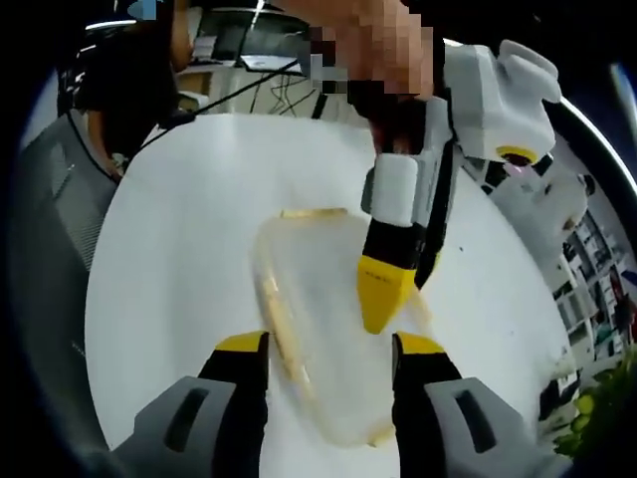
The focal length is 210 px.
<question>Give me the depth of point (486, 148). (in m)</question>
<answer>Depth: 0.090 m.</answer>
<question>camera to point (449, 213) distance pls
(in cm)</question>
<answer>Roughly 14.9 cm from the viewpoint.</answer>
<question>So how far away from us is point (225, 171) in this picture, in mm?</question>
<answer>Maybe 286 mm.</answer>
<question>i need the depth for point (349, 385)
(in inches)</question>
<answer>Its depth is about 6.3 in.</answer>
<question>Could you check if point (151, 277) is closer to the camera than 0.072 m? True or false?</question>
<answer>false</answer>
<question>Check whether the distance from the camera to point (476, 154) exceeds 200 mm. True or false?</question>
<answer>false</answer>
